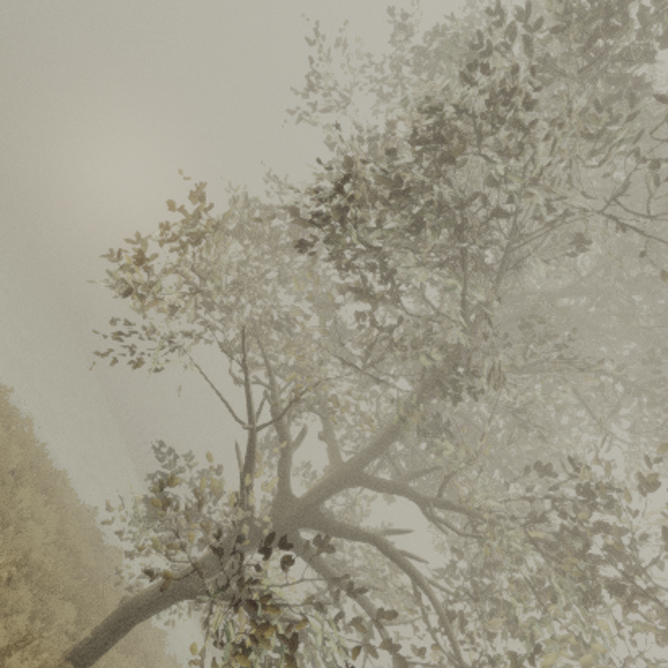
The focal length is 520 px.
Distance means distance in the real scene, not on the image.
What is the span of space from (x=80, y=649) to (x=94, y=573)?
524 centimetres

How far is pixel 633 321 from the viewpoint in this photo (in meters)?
10.2

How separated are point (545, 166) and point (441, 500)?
19.2 ft

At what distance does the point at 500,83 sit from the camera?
5156 mm

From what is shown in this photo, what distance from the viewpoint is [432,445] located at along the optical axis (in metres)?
10.2

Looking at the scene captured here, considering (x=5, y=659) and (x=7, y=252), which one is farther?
(x=7, y=252)

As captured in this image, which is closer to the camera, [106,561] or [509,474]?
[509,474]

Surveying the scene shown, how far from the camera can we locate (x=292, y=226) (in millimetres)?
12255

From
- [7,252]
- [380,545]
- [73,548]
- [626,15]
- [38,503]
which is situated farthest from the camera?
[7,252]

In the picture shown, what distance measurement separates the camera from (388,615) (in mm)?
6881

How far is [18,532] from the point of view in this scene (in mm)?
9762

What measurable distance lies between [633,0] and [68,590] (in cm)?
1250

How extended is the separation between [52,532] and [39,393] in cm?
1351

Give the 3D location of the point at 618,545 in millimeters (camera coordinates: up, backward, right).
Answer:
(-2067, -5664, 2855)

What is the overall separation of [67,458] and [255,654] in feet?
50.3

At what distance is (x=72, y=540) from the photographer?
11.8 metres

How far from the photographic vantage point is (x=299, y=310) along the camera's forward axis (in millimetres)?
7182

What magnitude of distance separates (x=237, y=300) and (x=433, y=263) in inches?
204

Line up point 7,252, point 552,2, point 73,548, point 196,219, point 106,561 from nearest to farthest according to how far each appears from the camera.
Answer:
point 552,2
point 196,219
point 73,548
point 106,561
point 7,252

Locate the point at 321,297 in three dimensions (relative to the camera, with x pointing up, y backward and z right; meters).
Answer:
(1.02, -13.14, -0.32)

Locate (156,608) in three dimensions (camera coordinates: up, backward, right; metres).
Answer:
(-4.05, -8.34, -2.69)
